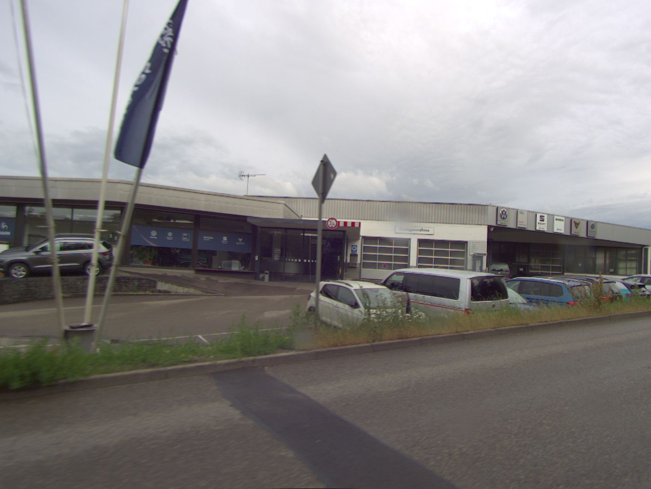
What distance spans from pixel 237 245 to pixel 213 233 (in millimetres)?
1495

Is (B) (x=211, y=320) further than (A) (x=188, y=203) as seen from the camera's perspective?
No

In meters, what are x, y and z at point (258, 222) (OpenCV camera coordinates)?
(-3.93, -1.24, 23.23)

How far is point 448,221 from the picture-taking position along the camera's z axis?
28.9 meters

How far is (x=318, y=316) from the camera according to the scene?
640cm

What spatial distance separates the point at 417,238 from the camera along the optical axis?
29.3 meters

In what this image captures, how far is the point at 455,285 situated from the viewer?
10.7 m

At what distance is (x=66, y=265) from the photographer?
16.9 meters

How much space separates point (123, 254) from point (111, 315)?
875 centimetres

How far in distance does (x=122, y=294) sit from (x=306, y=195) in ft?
52.6

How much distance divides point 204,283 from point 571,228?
2895 centimetres

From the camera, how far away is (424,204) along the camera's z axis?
95.4ft

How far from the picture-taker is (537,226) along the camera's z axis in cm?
3088

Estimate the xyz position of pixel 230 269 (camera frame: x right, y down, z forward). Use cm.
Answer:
(-552, 142, 2313)

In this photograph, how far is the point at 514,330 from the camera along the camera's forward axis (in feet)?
25.7

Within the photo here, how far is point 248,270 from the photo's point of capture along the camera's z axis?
2362 cm

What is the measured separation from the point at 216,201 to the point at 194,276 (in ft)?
13.0

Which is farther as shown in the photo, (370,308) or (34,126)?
(370,308)

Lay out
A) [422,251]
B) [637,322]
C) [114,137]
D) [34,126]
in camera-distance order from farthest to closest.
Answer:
[422,251], [637,322], [34,126], [114,137]

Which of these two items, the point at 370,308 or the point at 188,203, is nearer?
the point at 370,308

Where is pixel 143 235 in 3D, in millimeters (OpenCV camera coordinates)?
(-9722, -440, 21091)

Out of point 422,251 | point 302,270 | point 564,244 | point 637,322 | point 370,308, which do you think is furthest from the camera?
point 564,244

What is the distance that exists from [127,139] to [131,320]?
7.63 m
